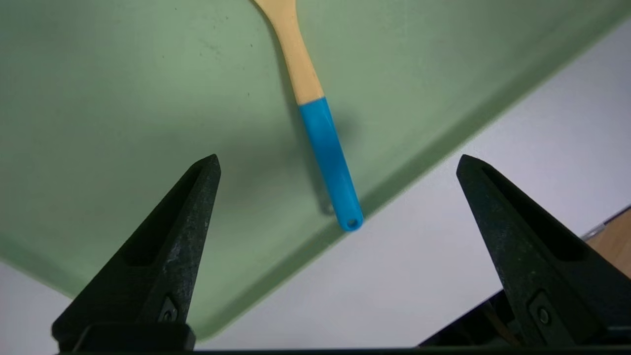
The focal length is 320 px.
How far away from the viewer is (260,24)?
0.147m

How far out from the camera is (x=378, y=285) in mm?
227

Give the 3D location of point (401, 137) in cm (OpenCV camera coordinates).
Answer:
(5.0, -2.1, 18.0)

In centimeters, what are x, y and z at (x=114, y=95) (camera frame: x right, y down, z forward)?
(-9.6, -3.9, 15.2)

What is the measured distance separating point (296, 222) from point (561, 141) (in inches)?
6.77

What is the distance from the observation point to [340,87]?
0.538ft

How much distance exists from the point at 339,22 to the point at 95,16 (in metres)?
0.109

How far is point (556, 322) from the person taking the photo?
7.4 cm

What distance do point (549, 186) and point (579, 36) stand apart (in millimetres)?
93

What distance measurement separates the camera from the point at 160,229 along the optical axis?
8.7 centimetres

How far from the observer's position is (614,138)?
0.653 feet

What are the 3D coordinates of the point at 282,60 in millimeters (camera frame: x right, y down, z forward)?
(-15, -56, 155)

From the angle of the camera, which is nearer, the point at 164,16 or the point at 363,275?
the point at 164,16

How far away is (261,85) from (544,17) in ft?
0.489

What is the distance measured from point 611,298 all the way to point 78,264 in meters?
0.239

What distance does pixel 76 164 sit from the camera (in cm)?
16.4

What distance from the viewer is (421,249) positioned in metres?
0.218

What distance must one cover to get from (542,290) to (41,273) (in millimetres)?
236

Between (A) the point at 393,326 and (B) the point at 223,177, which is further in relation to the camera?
(A) the point at 393,326

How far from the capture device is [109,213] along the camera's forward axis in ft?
0.582

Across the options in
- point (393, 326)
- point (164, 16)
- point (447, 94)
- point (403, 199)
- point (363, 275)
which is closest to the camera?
point (164, 16)

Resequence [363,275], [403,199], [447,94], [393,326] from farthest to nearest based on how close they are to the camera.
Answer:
[393,326] → [363,275] → [403,199] → [447,94]

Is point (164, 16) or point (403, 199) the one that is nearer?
point (164, 16)
